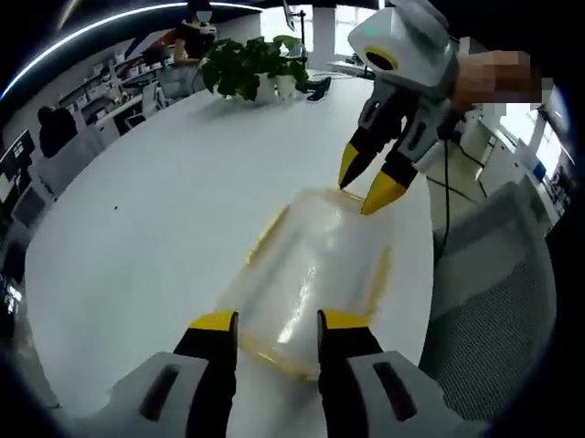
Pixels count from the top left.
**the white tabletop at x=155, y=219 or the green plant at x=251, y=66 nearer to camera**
the white tabletop

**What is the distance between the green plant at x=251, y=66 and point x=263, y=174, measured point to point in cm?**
about 42.0 cm

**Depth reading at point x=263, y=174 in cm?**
about 34.3 cm

